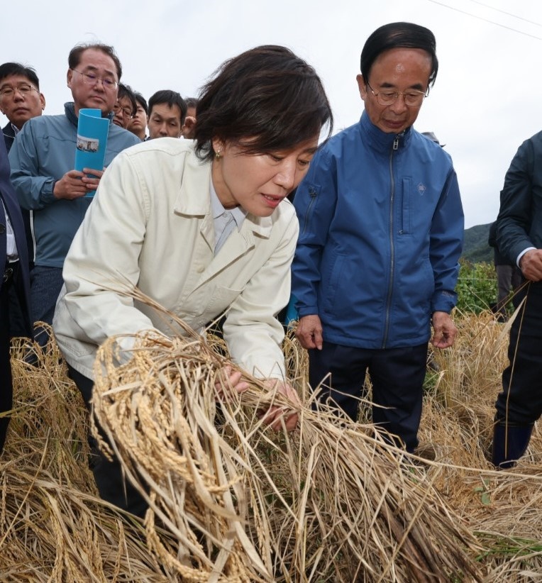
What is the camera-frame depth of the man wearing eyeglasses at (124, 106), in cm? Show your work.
Edge pixels: (129, 87), (121, 127)
True size parallel to the image plane ~ 24.2 cm
Apparent size = sqrt((129 - 121)**2 + (127 - 87)**2) = 41 px
Focal length ~ 630 px
Distance from the camera = focal length * true size / apparent size = 630 * 24.2 / 41 = 371.9 cm
